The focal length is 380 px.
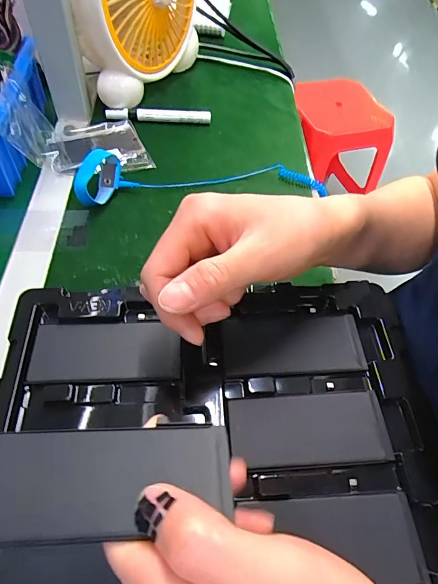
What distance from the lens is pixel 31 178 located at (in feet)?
1.408

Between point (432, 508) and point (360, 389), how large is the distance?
0.245 ft

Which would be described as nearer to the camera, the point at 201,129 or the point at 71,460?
the point at 71,460

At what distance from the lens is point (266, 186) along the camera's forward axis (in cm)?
49.0

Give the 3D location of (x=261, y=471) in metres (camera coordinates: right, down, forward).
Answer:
(0.025, 0.106, 0.223)

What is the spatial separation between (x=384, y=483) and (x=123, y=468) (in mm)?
160

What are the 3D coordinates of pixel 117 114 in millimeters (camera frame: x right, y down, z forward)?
(-137, -240, 509)

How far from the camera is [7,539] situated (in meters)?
0.130

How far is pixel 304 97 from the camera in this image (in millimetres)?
1114

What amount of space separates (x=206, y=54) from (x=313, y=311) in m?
0.539

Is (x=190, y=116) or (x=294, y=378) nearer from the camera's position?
(x=294, y=378)

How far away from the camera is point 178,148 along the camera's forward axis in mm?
508

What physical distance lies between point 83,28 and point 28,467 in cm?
48.0

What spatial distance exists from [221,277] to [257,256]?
0.022m

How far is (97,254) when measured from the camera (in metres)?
0.394

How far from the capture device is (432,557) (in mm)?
204

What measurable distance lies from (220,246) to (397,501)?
0.587ft

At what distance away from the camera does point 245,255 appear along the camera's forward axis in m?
0.189

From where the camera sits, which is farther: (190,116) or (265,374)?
(190,116)

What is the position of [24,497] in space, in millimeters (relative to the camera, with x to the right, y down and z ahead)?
(-73, 77, 141)

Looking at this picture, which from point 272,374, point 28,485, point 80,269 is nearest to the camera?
point 28,485

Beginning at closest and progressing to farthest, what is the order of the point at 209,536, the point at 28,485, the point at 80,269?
1. the point at 209,536
2. the point at 28,485
3. the point at 80,269

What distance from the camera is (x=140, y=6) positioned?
18.29 inches
